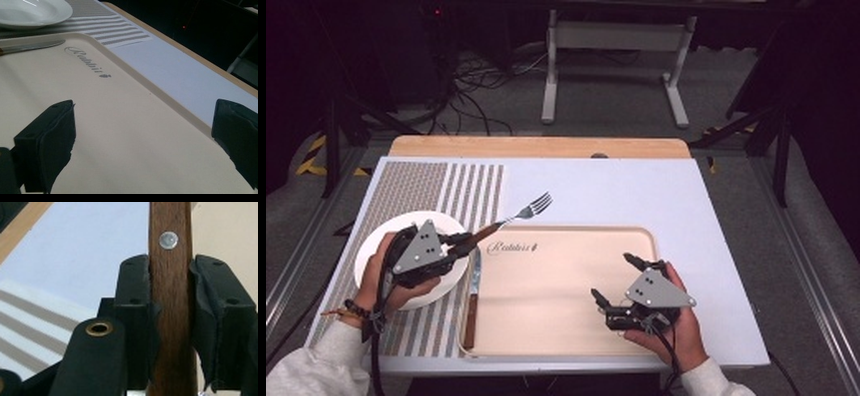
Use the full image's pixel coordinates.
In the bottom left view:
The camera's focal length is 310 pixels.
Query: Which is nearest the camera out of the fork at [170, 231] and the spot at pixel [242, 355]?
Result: the spot at pixel [242, 355]
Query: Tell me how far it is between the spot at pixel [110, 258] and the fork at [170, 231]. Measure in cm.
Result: 21.9 cm
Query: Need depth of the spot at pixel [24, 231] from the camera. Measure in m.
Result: 0.448 m
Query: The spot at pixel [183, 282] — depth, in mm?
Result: 102 mm
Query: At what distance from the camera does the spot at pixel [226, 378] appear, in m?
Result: 0.080 m
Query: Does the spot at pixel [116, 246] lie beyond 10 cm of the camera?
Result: yes
